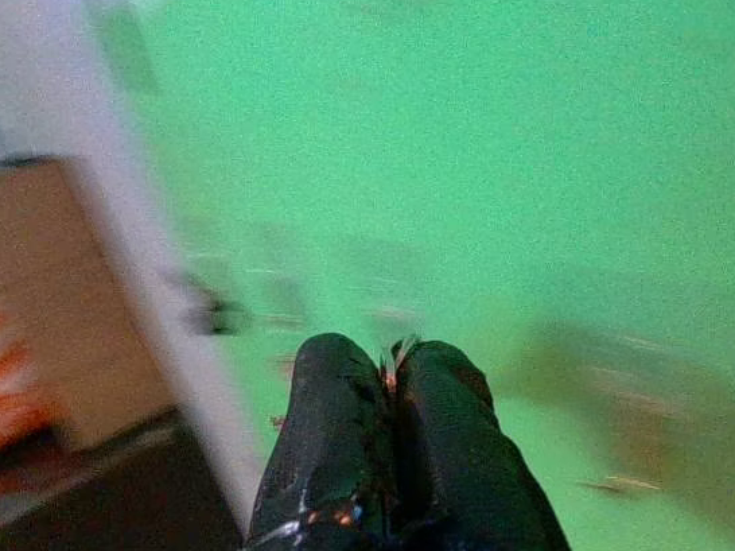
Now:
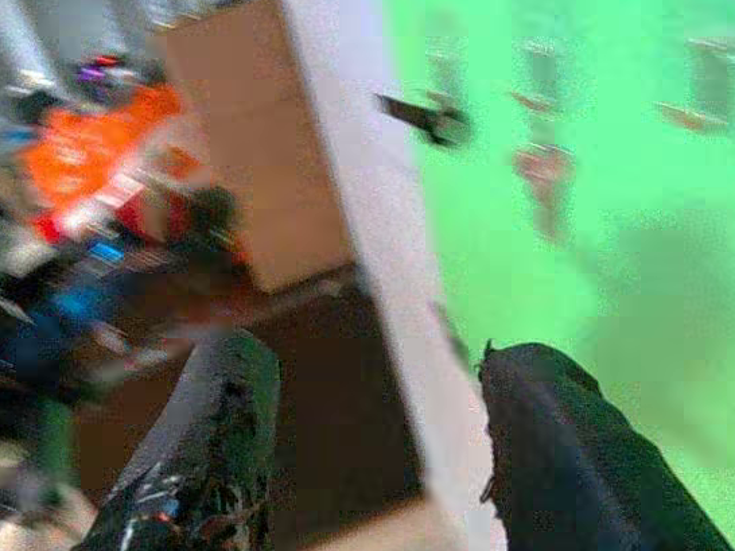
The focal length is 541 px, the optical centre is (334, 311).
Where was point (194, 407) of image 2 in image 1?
on the gripper
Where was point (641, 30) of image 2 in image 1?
[348, 287]
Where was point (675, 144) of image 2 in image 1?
hidden
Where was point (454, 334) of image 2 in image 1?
hidden
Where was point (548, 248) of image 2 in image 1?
hidden
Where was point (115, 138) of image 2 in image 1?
out of view
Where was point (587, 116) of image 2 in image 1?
hidden
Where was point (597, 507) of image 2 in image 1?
on the gripper
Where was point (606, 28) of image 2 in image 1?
[326, 277]
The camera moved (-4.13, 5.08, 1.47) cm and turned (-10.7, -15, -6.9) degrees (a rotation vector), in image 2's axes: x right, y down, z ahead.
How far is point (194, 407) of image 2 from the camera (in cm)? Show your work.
In image 1: it moves with the camera, so can't triangulate
Estimated depth ~ 6.9 cm
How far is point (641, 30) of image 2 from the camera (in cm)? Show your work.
In image 1: (348, 287)
Lens distortion: small
With the camera's turn undone = (348, 287) rotated by (10.7, 15, 6.9) degrees = (506, 191)
Shift in y = 191 - 30 = 161 px
Pixels from centre = 191 - 311 = -120 px
Depth = (focal length * move down - pixels from centre * move ahead) / shift = (541 * 5.08 - (-120) * 1.47) / 161 = (2748.28 - (-176.4)) / 161 = 2924.68 / 161 = 18.2 cm
